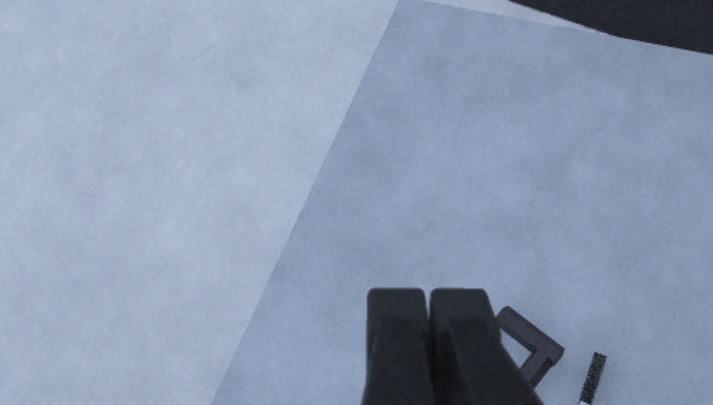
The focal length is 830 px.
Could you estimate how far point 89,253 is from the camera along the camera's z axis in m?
0.448

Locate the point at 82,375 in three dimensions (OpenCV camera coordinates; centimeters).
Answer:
(-13.5, 8.4, 42.1)

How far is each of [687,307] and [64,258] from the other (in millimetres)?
313

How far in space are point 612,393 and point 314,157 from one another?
0.182m

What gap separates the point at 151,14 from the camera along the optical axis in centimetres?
50.0

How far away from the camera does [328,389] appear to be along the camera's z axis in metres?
0.373

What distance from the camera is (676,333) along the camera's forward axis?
1.088ft

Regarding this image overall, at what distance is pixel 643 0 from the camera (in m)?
0.960

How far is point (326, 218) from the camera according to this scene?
1.331 feet

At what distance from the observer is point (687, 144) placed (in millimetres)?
358

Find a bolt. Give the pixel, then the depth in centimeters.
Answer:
(586,402), 32.6 centimeters

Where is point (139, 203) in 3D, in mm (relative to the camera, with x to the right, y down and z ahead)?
(-116, 0, 449)

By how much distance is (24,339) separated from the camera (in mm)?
441
